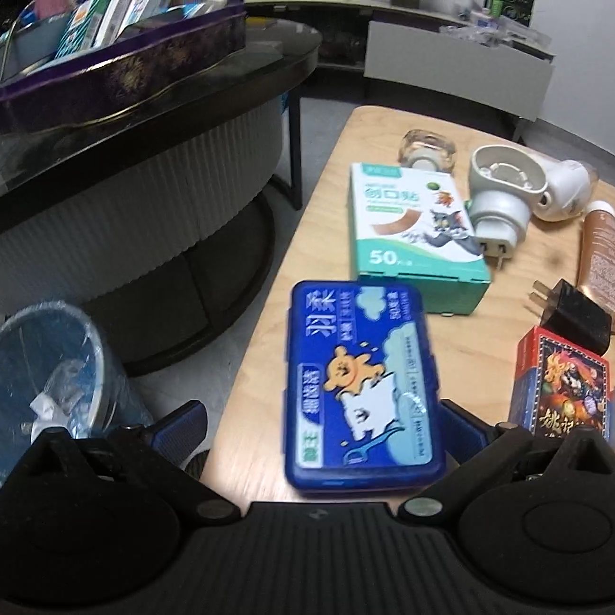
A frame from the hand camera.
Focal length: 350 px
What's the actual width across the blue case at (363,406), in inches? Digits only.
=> 2.2
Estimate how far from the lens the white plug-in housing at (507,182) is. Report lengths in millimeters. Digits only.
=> 178
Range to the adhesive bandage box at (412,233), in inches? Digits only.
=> 6.9
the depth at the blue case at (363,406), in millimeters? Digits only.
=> 124
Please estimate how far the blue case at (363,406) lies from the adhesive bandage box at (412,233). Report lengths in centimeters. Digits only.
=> 9.8
